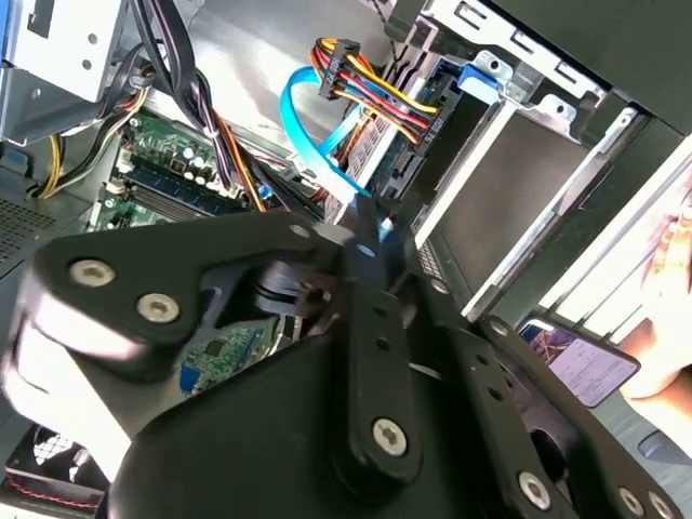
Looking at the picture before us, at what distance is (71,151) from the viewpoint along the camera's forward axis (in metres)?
0.331

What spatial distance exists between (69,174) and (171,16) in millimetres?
193

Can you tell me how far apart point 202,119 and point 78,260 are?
0.214m

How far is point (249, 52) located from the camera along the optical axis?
312 mm

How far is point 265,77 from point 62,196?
192 millimetres

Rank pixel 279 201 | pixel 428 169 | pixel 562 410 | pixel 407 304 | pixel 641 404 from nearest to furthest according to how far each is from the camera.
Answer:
pixel 562 410 → pixel 407 304 → pixel 428 169 → pixel 279 201 → pixel 641 404

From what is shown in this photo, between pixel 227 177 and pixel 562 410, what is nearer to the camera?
pixel 562 410

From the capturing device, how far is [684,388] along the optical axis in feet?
1.656

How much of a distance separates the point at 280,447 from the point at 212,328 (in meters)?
0.040

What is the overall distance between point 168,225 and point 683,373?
2.017 ft

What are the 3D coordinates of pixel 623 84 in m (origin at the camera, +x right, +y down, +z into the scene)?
(0.108, -0.067, 0.165)

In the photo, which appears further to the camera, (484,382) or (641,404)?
(641,404)

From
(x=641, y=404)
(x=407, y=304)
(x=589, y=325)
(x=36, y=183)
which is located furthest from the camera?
(x=641, y=404)

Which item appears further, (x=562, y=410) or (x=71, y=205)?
(x=71, y=205)

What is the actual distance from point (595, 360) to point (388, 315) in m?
0.457

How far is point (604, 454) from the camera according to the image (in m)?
0.086

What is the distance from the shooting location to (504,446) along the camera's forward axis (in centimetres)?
7.1

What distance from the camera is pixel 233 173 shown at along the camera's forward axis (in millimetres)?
289

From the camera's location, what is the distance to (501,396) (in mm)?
84

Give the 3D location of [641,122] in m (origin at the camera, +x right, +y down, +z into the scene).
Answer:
(0.123, -0.055, 0.175)

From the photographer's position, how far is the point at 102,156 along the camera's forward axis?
329 mm

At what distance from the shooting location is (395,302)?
0.326 feet

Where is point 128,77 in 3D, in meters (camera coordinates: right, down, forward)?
(-0.125, -0.104, 0.246)
